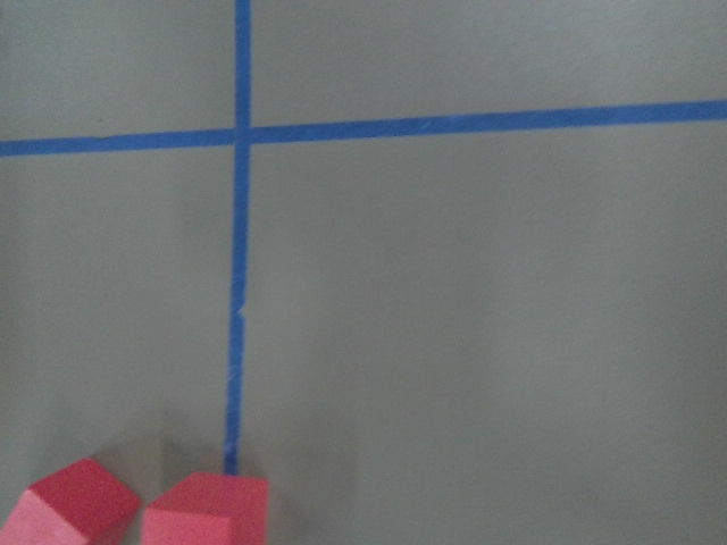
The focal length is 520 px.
Depth reading at the surface at x=658, y=74?
~10.7 inches
So is the surface at x=297, y=92 further from the camera than 20 inches, would you say?
No
camera to the surface at x=249, y=92 distance pls
~12.3 inches
Report the depth value at the surface at x=325, y=464.
~12.0 inches
Give the depth of the surface at x=275, y=254 relative to the camera.
~12.2 inches
